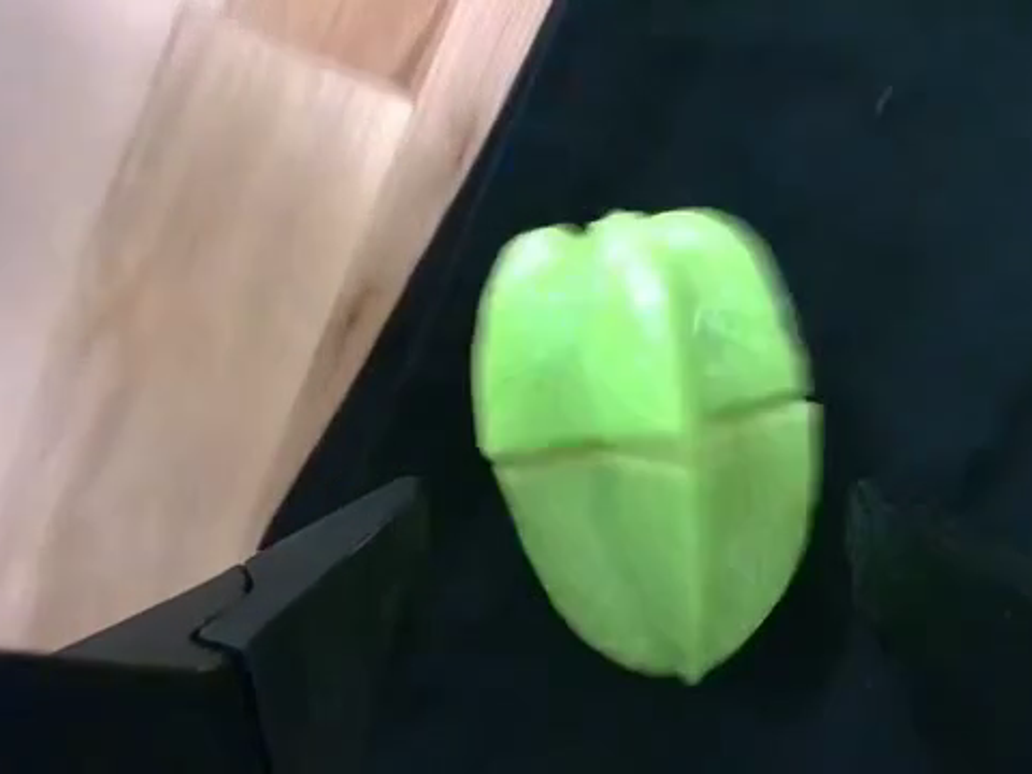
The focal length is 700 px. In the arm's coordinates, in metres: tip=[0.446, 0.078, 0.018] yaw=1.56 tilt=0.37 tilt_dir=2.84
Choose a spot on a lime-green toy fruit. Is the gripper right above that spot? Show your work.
Lime-green toy fruit: at (646, 431)
Going straight down, the gripper lands at: (651, 514)
Error right in the picture ≈ -0.003 m
Error up in the picture ≈ 0.014 m
Picture right, in the arm's axes = (cos(yaw), sin(yaw)) = (cos(1.56), sin(1.56)) = (0.011, 1.000)
Picture up, in the arm's axes = (-sin(yaw), cos(yaw)) = (-1.000, 0.011)
Move = error right · picture right + error up · picture up = -0.003 · (0.011, 1.000) + 0.014 · (-1.000, 0.011) = (-0.014, -0.003) m
Target = tip + move = (0.446, 0.078) + (-0.014, -0.003) = (0.432, 0.075) m
Distance to move = √((-0.014)² + (-0.003)²) = 0.014 m
Lined up (within 0.02 m)? 0.014 < 0.02, so yes
